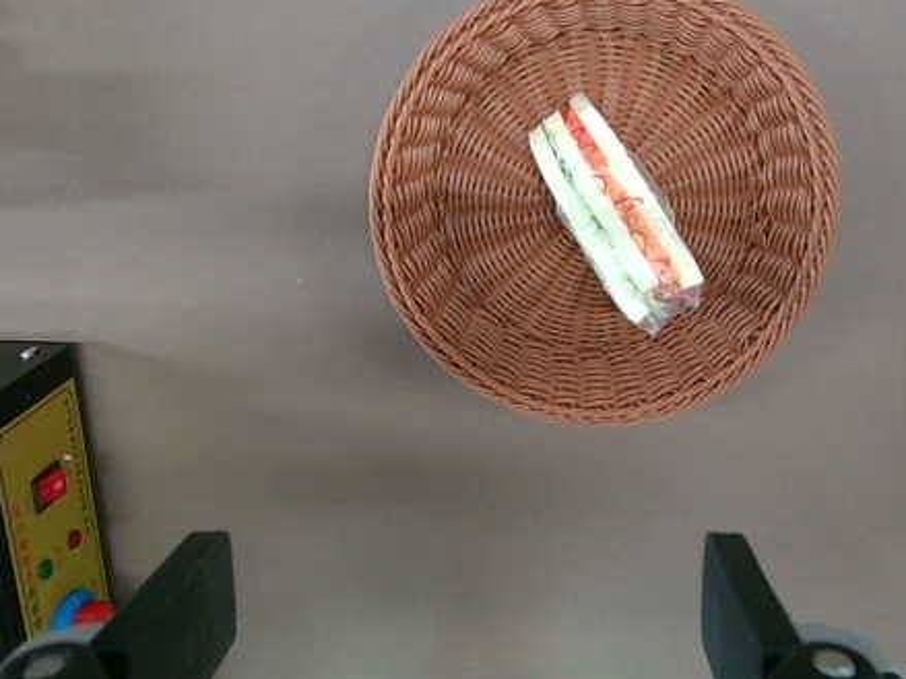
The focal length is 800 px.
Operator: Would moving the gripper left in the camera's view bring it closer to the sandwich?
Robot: No
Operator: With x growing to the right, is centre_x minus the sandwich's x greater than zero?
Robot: No
